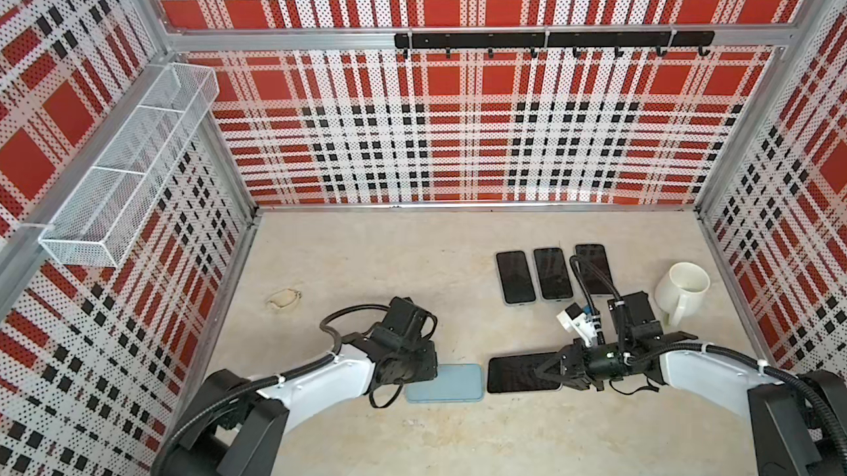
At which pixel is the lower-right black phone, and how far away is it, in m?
(555, 283), 1.067 m
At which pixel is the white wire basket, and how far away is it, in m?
(101, 212), 0.708 m
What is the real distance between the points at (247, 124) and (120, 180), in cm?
37.7
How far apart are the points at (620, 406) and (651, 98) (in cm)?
64.9
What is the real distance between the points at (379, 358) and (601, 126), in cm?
77.0
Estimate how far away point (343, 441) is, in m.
0.869
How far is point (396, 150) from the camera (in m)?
1.157
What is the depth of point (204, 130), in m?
1.045
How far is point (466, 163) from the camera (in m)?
1.203
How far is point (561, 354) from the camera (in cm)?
82.5
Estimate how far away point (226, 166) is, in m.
1.130
